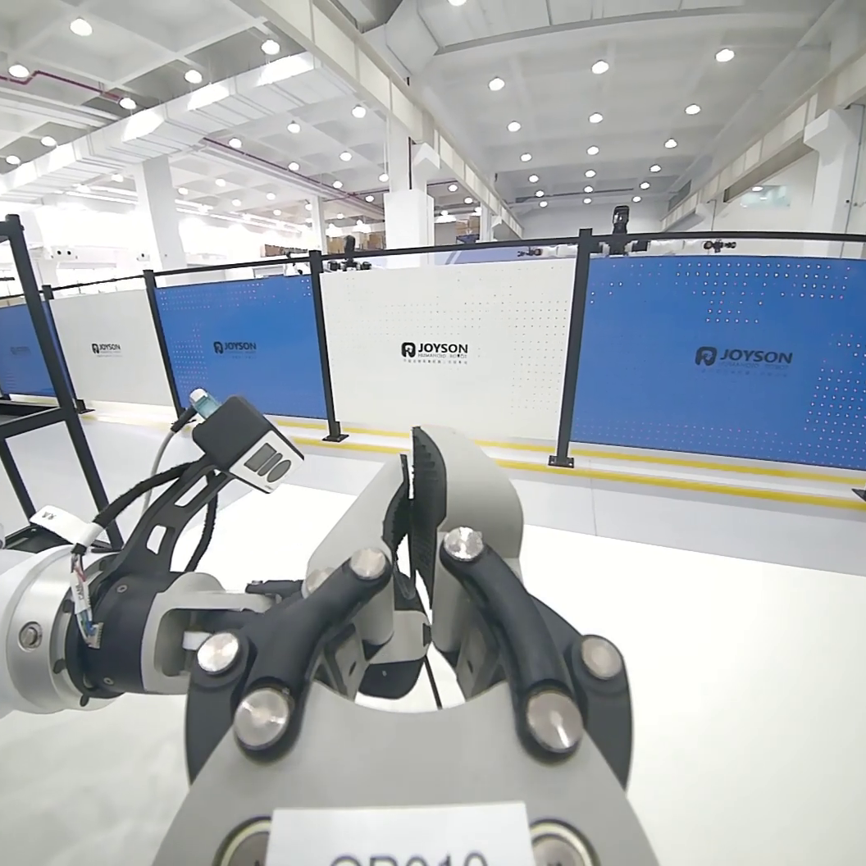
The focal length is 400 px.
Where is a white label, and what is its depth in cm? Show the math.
Pixel: (491, 834)
Edge pixels: (271, 834), (529, 834)
Span in the image = 529 - 271 = 258 px
Real span ≈ 3.1 cm
Depth = focal length * real span / span in the image = 400 * 3.1 / 258 = 4.8 cm
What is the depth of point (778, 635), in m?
0.38
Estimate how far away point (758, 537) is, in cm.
156.8
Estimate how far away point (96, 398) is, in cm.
354.5
